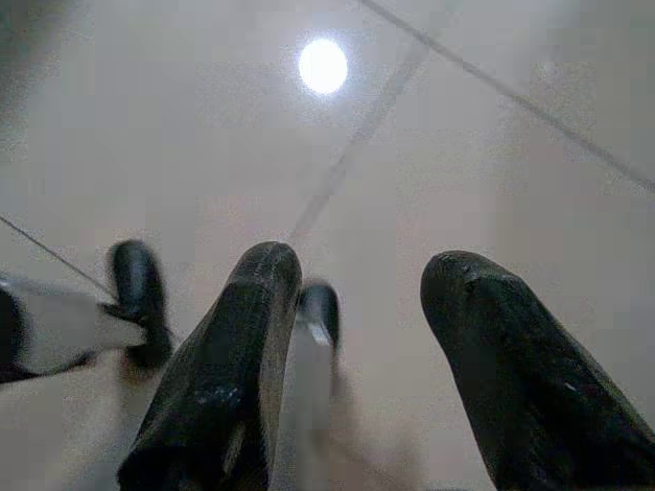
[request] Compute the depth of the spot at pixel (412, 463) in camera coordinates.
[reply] I'd estimate 58.1 cm.
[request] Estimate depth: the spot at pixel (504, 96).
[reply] About 58.8 cm.
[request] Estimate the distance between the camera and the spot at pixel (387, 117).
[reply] Somewhere near 60.2 cm.
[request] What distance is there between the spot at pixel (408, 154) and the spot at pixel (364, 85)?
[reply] That's roughly 11.8 cm.
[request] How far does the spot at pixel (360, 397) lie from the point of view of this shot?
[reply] 58.7 cm.
